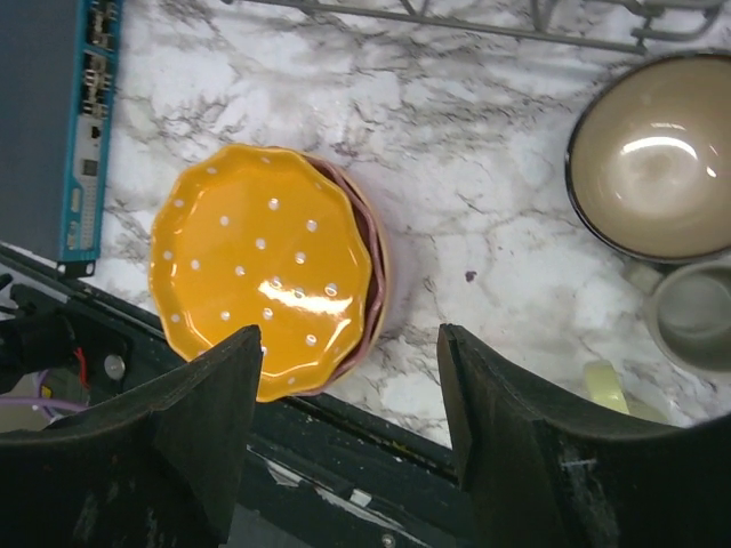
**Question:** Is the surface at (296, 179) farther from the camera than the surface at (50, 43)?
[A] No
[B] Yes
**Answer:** A

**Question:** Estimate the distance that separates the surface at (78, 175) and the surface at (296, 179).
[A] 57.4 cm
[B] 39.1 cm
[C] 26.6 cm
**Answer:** C

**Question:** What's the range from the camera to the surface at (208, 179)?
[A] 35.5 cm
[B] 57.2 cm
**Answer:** A

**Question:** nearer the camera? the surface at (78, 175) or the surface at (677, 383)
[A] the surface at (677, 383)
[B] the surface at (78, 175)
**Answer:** A

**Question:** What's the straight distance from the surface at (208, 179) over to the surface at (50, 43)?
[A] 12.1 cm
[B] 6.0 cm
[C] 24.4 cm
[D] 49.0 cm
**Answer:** C

